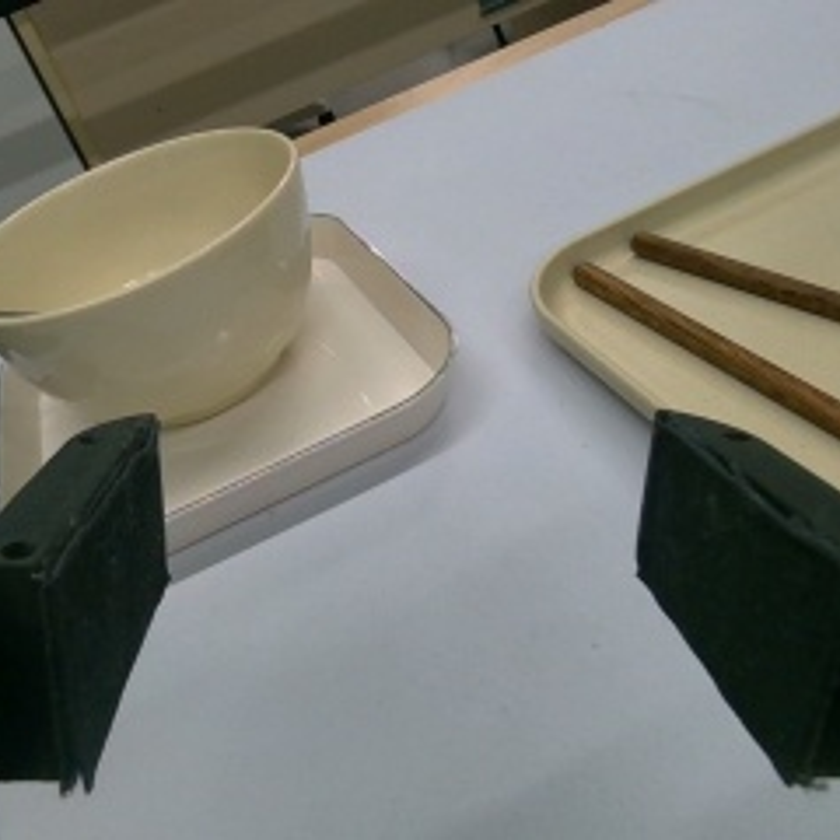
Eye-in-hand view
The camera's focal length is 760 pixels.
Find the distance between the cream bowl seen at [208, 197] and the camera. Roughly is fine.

Close to 0.29 m.

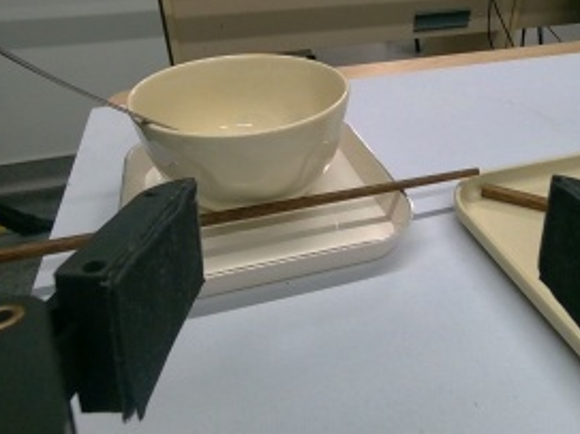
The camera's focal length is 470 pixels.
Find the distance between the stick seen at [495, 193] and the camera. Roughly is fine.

Close to 0.27 m.

